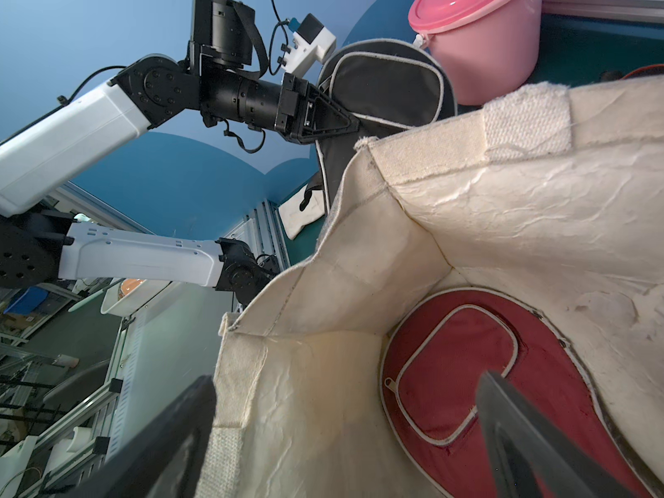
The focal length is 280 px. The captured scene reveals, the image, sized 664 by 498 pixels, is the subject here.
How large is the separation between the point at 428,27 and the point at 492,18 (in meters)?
0.097

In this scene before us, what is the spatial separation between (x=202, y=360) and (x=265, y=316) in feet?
1.730

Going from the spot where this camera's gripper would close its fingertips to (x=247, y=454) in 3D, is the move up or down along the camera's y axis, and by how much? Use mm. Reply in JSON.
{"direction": "down", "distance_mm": 80}

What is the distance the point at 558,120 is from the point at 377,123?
0.237 metres

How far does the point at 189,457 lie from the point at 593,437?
32.4cm

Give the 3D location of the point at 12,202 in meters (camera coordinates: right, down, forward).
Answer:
(-0.329, -0.044, 0.287)

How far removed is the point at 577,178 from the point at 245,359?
0.227 m

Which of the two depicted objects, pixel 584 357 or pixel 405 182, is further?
pixel 584 357

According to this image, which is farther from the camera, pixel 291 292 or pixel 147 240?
pixel 147 240

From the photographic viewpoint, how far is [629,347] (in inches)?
9.18

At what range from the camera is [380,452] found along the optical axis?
309 millimetres

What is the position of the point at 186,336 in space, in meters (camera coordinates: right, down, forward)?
(-0.362, 0.200, 0.702)

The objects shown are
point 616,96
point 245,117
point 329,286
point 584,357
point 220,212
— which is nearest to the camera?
point 616,96

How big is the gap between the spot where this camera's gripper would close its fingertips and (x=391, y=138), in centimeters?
13.6

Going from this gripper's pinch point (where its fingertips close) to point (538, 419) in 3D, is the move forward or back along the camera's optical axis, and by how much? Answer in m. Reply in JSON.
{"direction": "back", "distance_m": 0.026}

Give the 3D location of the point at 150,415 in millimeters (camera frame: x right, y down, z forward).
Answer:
(-391, 334, 618)

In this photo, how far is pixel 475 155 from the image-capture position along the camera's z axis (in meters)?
0.163

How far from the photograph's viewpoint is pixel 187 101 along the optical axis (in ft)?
1.032

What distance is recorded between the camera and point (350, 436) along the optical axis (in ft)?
0.945

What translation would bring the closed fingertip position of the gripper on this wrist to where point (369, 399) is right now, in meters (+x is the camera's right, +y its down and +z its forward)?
(0.043, 0.120, 0.243)

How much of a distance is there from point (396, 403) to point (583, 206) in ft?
0.905

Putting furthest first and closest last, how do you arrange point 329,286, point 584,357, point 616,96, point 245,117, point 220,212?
1. point 220,212
2. point 245,117
3. point 584,357
4. point 329,286
5. point 616,96

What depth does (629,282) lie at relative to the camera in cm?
21.1

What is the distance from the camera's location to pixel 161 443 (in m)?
0.074

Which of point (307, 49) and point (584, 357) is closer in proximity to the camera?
point (584, 357)

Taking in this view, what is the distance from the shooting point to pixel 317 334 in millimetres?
256

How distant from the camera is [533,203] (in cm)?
17.4
